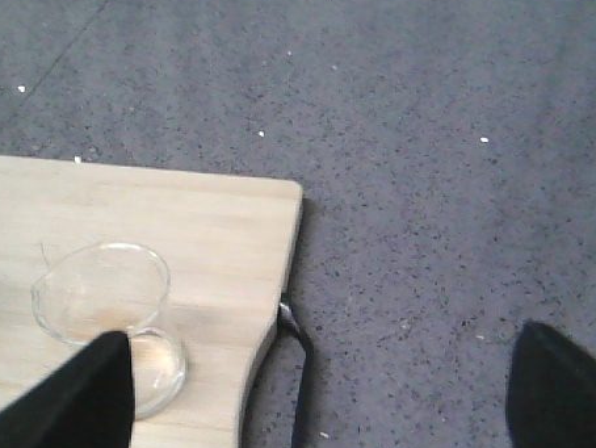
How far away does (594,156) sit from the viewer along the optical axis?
415 mm

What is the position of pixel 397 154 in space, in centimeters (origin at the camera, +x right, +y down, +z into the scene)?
(6.6, -4.6, 42.1)

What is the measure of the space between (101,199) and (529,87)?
316mm

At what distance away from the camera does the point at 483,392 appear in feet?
0.977

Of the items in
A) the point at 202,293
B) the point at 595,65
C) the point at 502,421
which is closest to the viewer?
the point at 502,421

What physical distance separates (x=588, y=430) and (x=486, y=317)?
24.9 centimetres

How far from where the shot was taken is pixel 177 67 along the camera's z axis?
0.501 metres

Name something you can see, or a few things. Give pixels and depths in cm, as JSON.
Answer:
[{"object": "desk", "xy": [495, 159], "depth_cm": 41.6}]

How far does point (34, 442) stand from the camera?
0.263 feet

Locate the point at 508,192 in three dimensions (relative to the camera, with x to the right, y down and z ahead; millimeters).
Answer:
(131, -20, 393)

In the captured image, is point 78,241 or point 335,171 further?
point 335,171

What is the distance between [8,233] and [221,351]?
142 millimetres

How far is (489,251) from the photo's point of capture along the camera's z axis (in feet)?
1.177

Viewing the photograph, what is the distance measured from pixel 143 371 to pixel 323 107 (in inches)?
9.55

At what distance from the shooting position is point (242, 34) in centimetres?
53.4

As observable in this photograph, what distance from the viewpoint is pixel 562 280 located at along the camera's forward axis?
0.343m

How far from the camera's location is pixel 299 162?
1.370ft

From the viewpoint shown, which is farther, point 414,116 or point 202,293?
point 414,116
